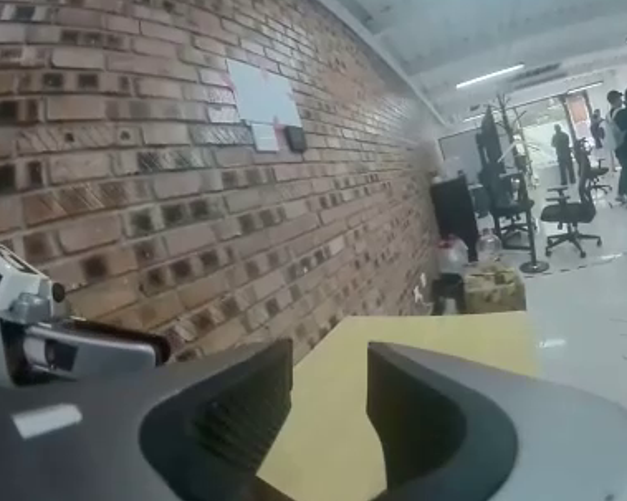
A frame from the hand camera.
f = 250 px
The yellow table at (x=460, y=336) and the surface at (x=252, y=417) differ in depth, and the closer of them is the surface at (x=252, y=417).
Of the surface at (x=382, y=366) and the surface at (x=396, y=336), the more distant from the viewpoint is the surface at (x=396, y=336).
The distance from the camera to the surface at (x=543, y=111) is 300 centimetres.
The surface at (x=401, y=227) sits 157 centimetres from the camera.
Along the camera's viewing axis, the surface at (x=315, y=253) is 86 centimetres out.
The distance from the camera to the surface at (x=366, y=58) is 159 centimetres.
